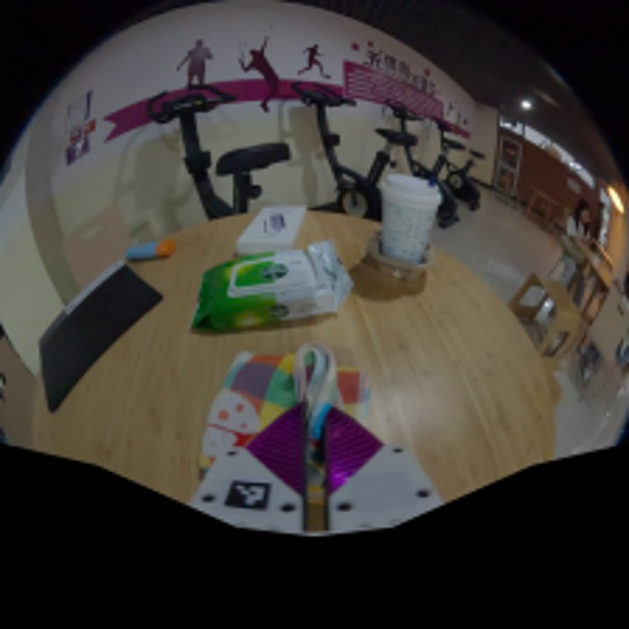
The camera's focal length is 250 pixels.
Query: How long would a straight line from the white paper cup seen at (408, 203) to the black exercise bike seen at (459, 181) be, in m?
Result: 4.040
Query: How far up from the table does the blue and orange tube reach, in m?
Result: 0.027
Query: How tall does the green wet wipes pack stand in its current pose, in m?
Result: 0.046
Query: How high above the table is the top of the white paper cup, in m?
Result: 0.153
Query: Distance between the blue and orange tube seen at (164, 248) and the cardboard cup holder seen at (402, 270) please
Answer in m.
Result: 0.473
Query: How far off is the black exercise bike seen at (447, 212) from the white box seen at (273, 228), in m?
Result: 2.783
